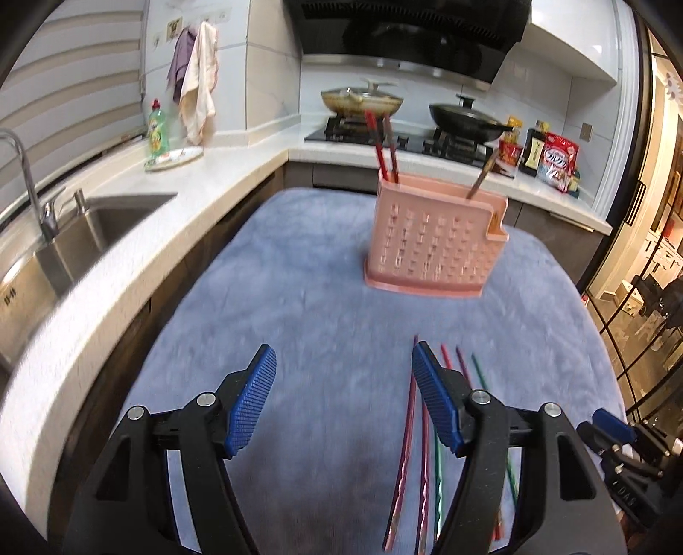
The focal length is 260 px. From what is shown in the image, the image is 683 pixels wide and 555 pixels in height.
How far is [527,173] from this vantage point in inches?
35.03

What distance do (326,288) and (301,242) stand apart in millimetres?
116

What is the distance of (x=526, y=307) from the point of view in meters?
0.351

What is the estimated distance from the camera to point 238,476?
164 mm

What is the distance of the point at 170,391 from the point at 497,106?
1555 millimetres

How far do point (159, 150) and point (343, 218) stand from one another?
760 millimetres

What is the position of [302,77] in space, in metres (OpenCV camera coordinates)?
(-0.195, -0.987, 1.011)

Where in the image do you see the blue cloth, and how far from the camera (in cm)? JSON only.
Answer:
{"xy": [299, 299], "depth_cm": 32.9}

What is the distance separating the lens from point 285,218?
48.6cm

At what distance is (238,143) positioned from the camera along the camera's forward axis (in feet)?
2.352

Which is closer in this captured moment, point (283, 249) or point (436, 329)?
point (436, 329)

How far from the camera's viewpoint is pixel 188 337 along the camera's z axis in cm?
26.6

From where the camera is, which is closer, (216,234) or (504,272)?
(504,272)

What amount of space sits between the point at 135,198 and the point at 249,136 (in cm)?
41.8

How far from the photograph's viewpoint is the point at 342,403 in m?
0.232

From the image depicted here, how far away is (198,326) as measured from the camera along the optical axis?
27.9 cm

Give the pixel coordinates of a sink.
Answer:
(107, 214)

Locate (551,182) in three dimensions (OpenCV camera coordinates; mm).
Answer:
(930, -419, 835)

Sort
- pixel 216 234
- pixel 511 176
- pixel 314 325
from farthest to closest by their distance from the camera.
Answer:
pixel 511 176, pixel 216 234, pixel 314 325
